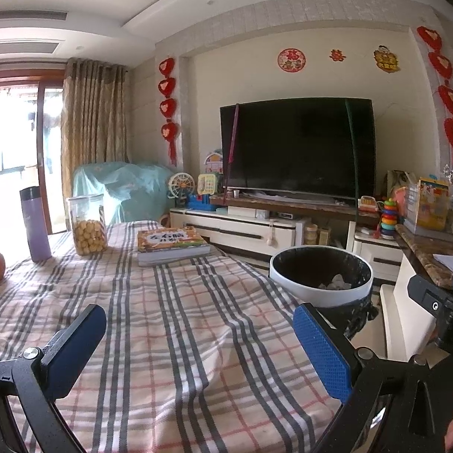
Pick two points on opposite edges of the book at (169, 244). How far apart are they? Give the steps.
Physical span: about 15.6 cm
Endpoints: (137, 249), (204, 239)
Apparent span = sqrt((204 - 137)^2 + (249 - 239)^2) = 68 px
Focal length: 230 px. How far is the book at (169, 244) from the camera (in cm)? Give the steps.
Depth = focal length * physical span / apparent span = 230 * 15.6 / 68 = 52.8 cm
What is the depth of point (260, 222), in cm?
156.5
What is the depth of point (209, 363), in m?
0.217
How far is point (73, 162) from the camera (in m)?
2.218
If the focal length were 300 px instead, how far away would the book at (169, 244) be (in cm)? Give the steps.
Depth = focal length * physical span / apparent span = 300 * 15.6 / 68 = 68.8 cm
